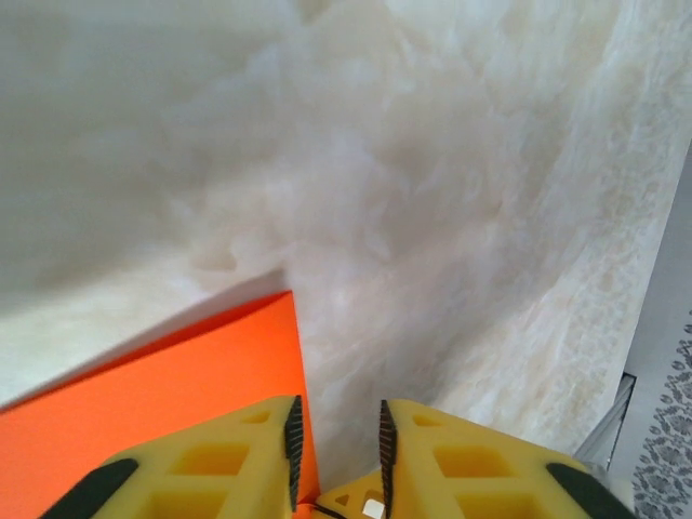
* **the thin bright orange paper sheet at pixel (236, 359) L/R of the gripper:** left
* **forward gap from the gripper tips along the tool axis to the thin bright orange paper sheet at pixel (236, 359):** 0.042 metres
